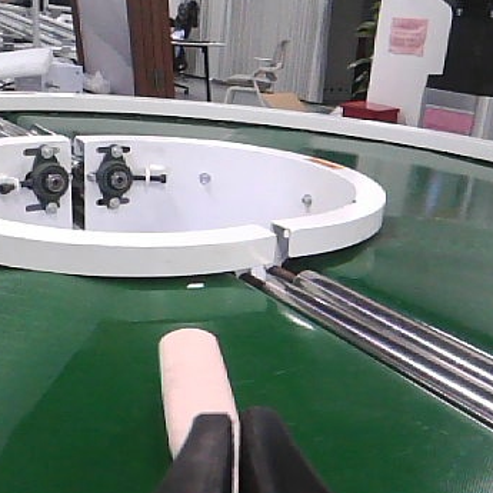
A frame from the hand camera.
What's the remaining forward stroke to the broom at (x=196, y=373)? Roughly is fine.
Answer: Approx. 0.26 m
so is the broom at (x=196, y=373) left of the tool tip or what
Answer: Yes
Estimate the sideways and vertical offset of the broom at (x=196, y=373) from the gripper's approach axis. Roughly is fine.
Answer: 0.02 m left, then 0.12 m down
